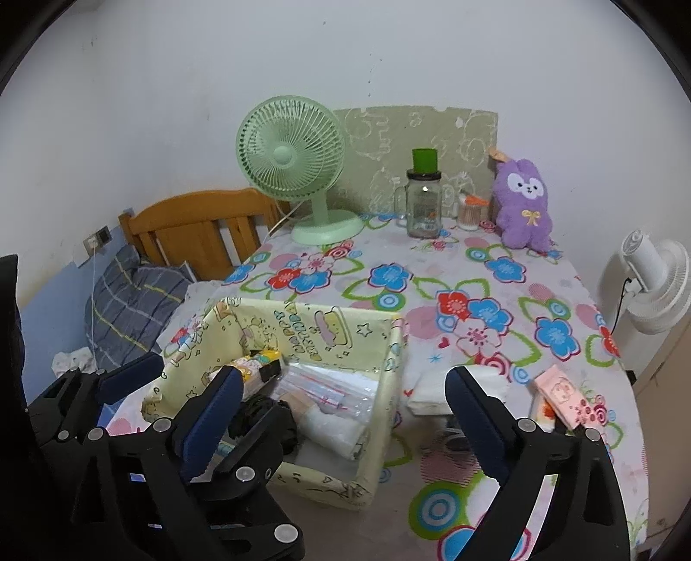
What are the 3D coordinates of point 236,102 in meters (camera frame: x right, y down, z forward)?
(-0.298, -0.545, 0.556)

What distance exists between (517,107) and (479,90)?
9.8 cm

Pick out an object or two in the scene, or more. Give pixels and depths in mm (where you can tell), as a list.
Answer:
- glass jar (423,207)
- white fan (657,284)
- pink tissue pack (561,401): 183 mm
- table (497,276): 404 mm
- wooden headboard (194,228): 841 mm
- green fan (297,172): 439 mm

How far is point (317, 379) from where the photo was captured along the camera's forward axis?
0.853ft

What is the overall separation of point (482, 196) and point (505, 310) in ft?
1.200

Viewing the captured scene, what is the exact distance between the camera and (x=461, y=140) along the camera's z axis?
0.499 metres

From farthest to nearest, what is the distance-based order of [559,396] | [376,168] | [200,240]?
[200,240]
[376,168]
[559,396]

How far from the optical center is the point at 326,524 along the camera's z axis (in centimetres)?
16.4

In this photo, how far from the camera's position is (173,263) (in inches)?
39.50

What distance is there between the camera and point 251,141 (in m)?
0.412

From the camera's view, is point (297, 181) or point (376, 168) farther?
point (376, 168)

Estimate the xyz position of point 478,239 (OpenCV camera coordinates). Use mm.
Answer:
(290, -121, 510)

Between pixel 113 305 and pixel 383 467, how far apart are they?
1092mm

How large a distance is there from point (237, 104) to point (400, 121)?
17.80 inches

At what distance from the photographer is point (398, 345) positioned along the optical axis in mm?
200

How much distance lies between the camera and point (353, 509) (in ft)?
0.552

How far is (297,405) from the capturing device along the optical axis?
0.233 meters

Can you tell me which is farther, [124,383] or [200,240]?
[200,240]
